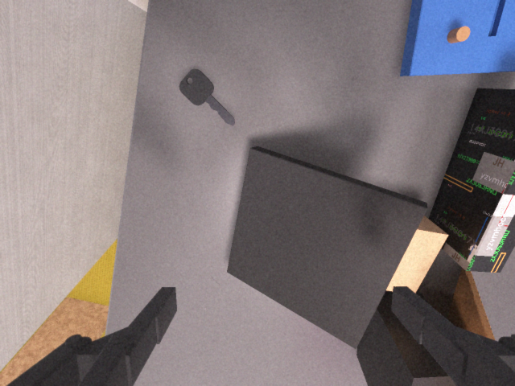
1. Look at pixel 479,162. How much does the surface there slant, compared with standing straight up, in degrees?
0
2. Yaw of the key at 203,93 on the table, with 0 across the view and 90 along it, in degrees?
45
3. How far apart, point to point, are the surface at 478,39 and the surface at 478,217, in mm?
104
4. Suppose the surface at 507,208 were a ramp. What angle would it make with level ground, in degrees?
0
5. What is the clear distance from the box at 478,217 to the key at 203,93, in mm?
155
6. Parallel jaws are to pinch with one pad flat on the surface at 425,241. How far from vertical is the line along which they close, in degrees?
0
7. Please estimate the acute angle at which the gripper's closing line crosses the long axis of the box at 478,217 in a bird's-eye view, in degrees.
85
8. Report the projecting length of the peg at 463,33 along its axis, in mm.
8
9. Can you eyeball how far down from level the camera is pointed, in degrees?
67
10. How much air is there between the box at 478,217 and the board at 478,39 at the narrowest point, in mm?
9
